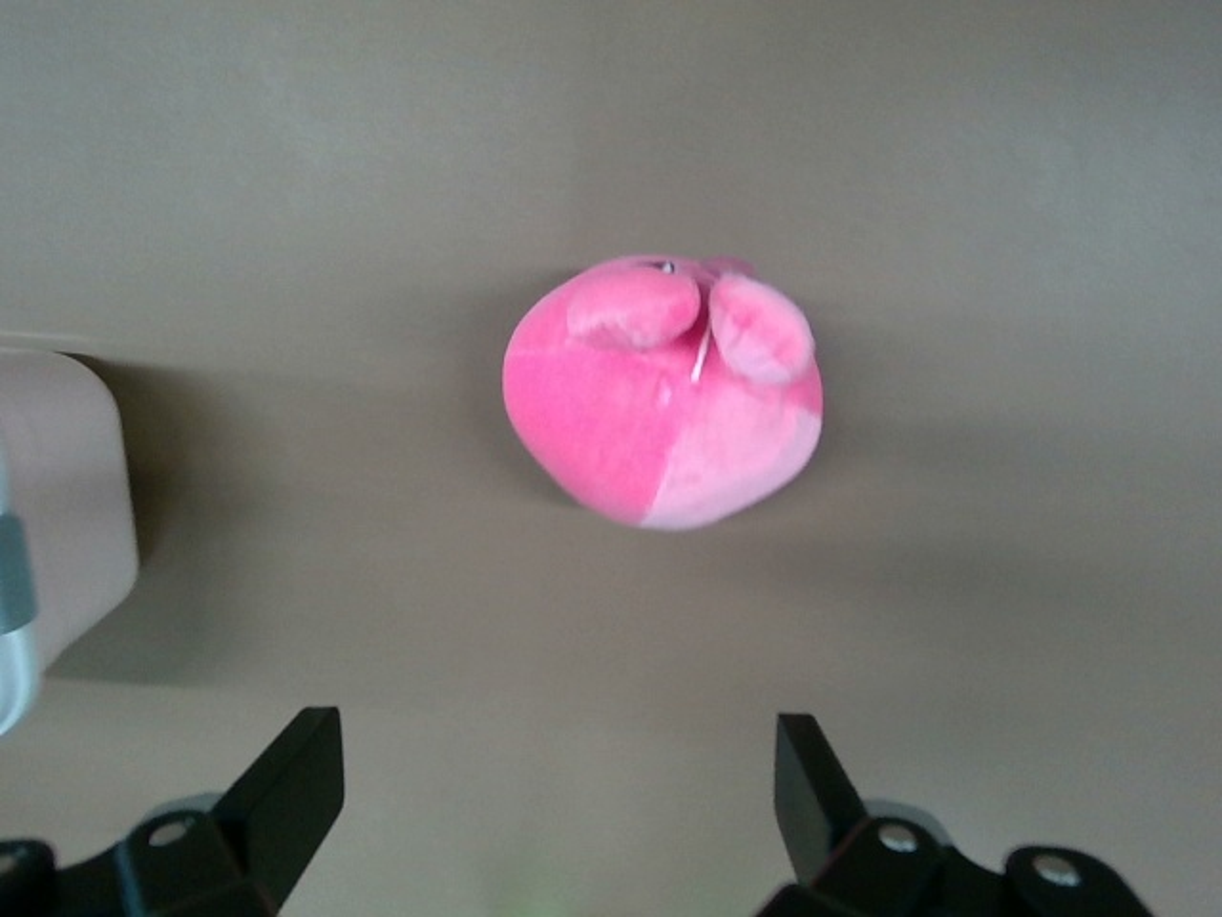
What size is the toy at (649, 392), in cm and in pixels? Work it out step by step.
Actual size ≈ 17.4 cm
Edge pixels: (505, 392), (821, 392)
Size in pixels = 821 - 505 = 316 px
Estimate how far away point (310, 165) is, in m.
0.467
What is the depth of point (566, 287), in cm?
39.9
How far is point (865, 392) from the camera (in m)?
0.496
